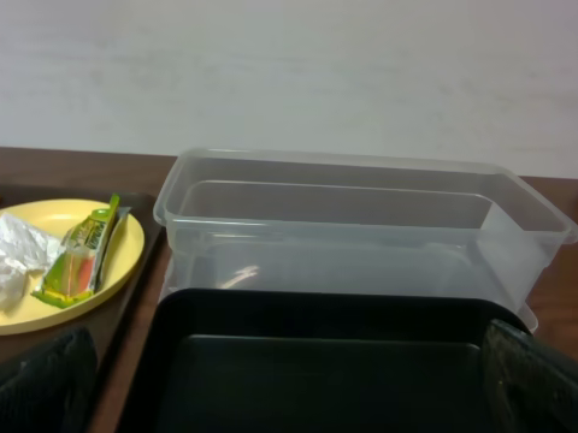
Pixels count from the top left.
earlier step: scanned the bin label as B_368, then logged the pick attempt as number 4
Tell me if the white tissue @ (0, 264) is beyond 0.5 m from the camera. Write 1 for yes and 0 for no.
0
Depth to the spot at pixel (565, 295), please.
0.373 m
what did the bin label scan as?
B_368
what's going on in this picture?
a black bin sits in front of a clear plastic one on a dark brown table, with a yellow plate holding a green packet and something white and crumpled off to the left, and dark gripper fingers at the lower edges.
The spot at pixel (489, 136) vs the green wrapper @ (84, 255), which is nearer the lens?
The green wrapper @ (84, 255)
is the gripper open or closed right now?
it's open.
